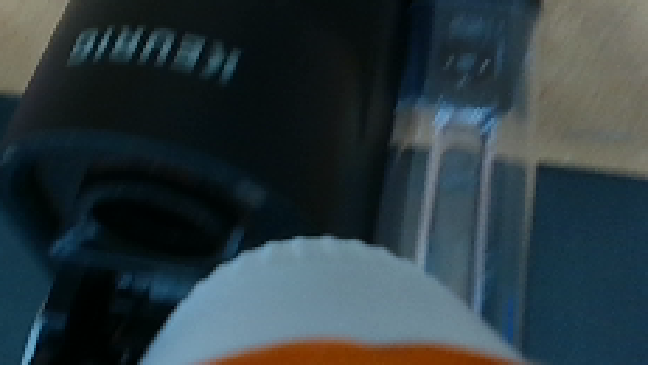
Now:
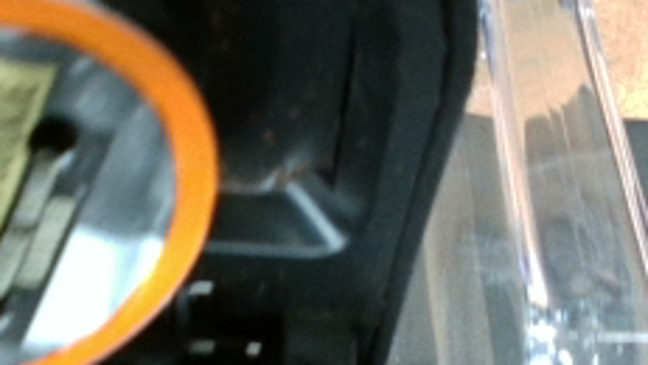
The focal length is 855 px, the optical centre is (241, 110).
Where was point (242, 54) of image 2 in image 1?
[254, 232]
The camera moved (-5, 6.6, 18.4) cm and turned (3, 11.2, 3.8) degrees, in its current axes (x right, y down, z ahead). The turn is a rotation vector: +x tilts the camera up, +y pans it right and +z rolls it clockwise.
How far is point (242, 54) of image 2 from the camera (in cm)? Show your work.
Match in image 1: (254, 232)
Lens distortion: small
With the camera's turn undone = (254, 232) rotated by (-3, -11.2, -3.8) degrees = (94, 285)
Shift in y = 285 − 54 = 231 px
Pixels from centre = 285 − 110 = 175 px
Depth = (focal length × move down − pixels from centre × move ahead) / shift = (855 × 6.6 − 175 × 18.4) / 231 = (5643 − 3220) / 231 = 2423 / 231 = 10.5 cm
